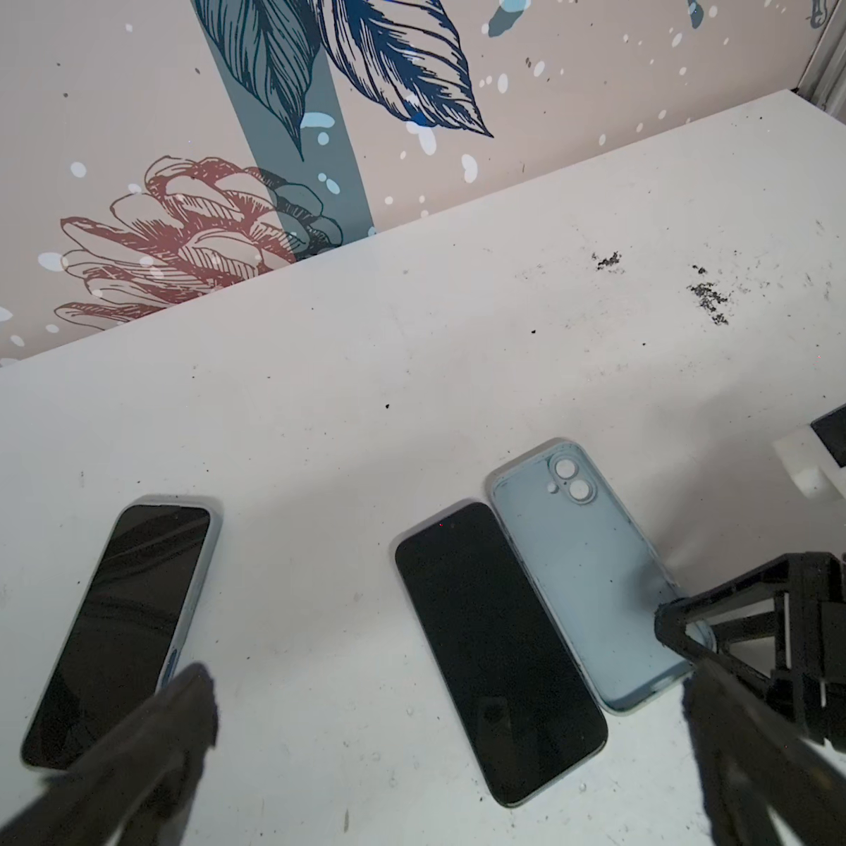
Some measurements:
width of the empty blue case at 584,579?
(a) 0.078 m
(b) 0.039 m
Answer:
(a) 0.078 m
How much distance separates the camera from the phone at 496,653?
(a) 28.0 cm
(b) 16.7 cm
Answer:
(a) 28.0 cm
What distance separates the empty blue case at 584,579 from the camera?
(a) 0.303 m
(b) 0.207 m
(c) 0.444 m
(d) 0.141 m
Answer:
(a) 0.303 m
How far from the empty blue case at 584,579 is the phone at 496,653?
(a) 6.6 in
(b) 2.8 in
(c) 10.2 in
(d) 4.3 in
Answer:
(b) 2.8 in
